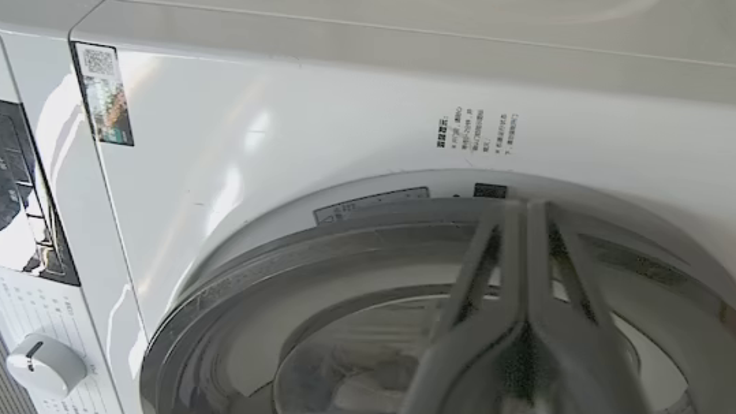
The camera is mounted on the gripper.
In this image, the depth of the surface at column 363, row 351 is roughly 21.7 in.
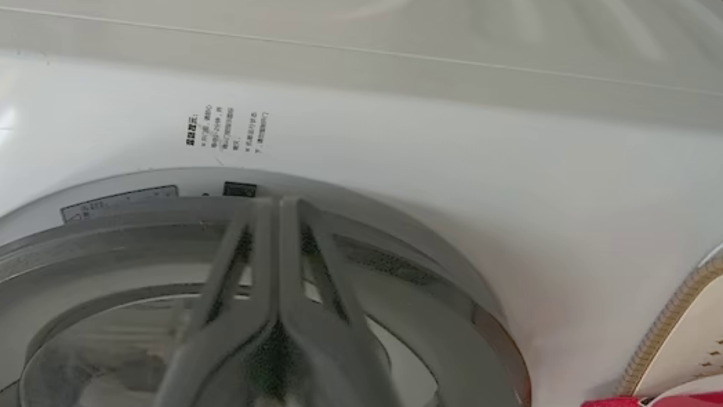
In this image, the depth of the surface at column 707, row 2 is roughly 26.1 in.
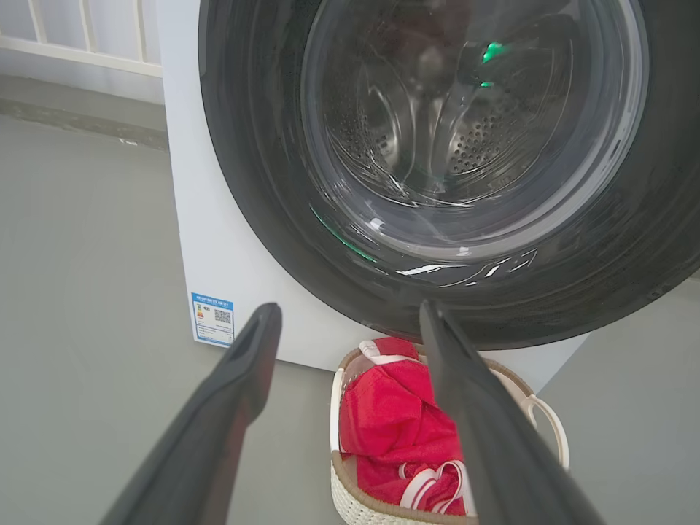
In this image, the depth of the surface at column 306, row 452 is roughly 20.2 in.
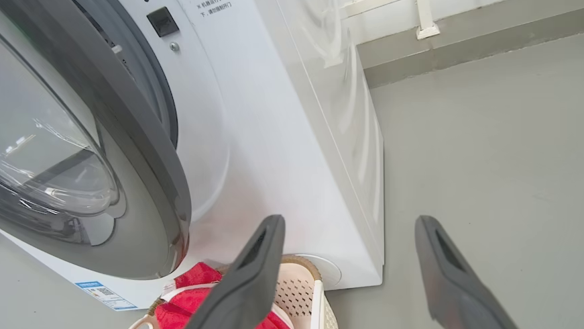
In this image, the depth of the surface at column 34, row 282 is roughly 43.6 in.
